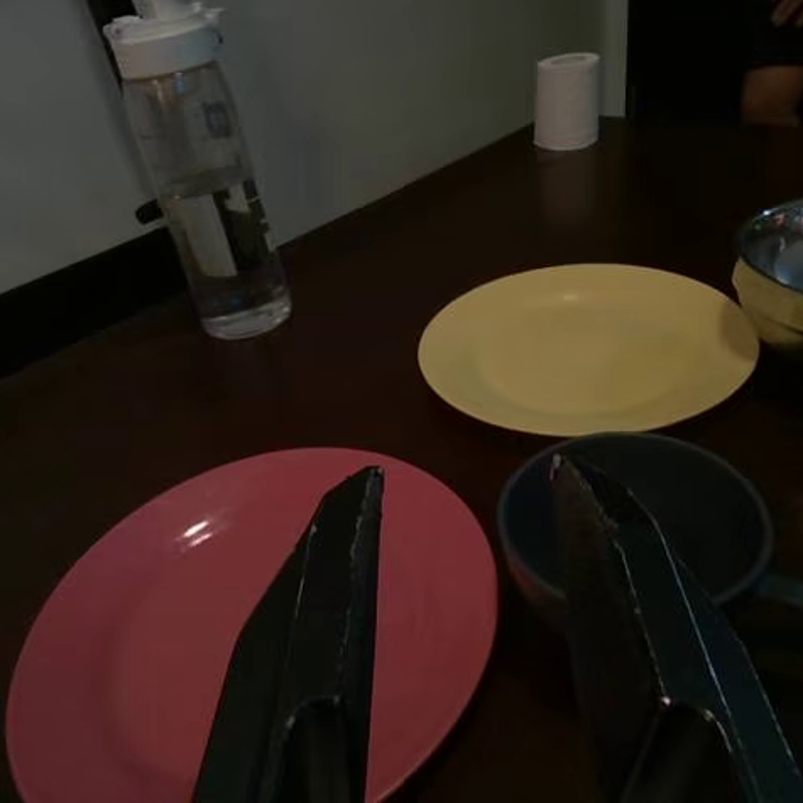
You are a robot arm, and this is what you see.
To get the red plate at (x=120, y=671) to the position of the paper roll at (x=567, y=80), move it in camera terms 11.5 inches right, 18.4 inches up and 19.1 inches forward.
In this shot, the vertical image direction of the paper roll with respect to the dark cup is up.
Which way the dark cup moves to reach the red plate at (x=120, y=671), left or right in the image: left.
